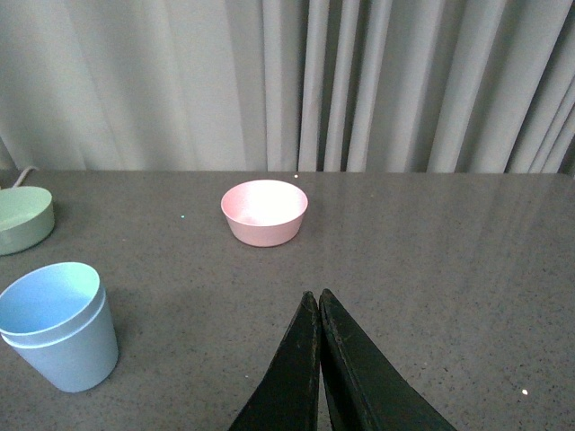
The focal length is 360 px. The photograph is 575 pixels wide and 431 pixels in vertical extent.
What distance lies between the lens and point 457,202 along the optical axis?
0.592 metres

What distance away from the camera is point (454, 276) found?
0.443 meters

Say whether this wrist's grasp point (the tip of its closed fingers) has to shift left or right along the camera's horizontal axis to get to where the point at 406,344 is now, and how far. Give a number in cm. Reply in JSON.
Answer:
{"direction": "right", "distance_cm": 11.2}

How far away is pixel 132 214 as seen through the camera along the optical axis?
0.556 m

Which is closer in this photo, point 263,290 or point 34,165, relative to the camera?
point 263,290

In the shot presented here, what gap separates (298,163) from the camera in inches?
26.98

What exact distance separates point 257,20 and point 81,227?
409 mm

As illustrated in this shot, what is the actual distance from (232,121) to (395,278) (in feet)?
1.289

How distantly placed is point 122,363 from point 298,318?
0.321m

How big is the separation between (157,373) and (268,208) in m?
0.289

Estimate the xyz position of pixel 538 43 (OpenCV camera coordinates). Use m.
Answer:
(0.378, -0.266, 0.534)

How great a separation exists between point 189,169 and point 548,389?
0.634 meters

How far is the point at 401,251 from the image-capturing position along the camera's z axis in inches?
19.01

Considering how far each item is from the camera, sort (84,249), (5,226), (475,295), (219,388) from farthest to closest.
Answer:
1. (5,226)
2. (84,249)
3. (475,295)
4. (219,388)

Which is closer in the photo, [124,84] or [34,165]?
[124,84]

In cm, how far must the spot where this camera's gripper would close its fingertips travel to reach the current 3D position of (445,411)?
27.6

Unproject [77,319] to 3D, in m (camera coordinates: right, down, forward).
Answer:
(-0.160, 0.076, 0.270)

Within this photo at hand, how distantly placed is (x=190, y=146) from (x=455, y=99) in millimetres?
483

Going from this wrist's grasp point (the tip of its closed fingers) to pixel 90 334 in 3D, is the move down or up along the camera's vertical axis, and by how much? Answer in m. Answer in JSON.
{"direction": "down", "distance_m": 0.070}

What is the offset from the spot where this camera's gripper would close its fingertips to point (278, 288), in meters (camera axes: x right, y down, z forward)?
(-0.018, 0.059, 0.322)

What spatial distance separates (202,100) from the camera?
61.8cm

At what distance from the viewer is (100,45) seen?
1.852 ft

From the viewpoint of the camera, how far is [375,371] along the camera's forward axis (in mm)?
68

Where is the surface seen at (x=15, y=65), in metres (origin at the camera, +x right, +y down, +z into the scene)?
(-0.456, -0.260, 0.595)

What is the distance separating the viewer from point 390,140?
26.41 inches

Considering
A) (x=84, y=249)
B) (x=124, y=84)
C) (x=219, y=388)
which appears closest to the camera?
(x=219, y=388)

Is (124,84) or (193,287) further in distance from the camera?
(124,84)
